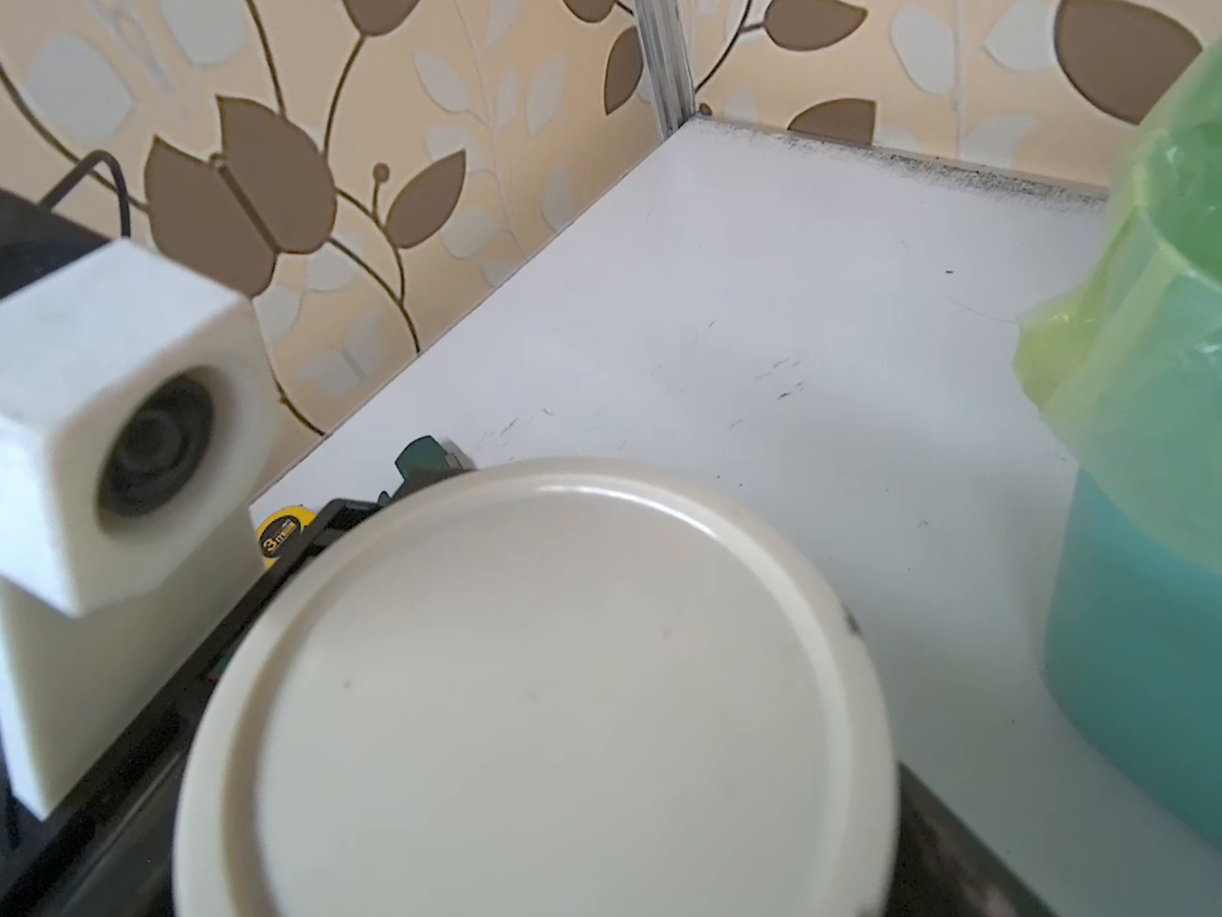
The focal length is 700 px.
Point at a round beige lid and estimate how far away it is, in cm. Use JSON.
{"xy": [539, 801], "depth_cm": 7.4}
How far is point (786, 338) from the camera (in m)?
0.539
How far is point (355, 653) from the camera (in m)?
0.087
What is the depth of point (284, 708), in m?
0.082
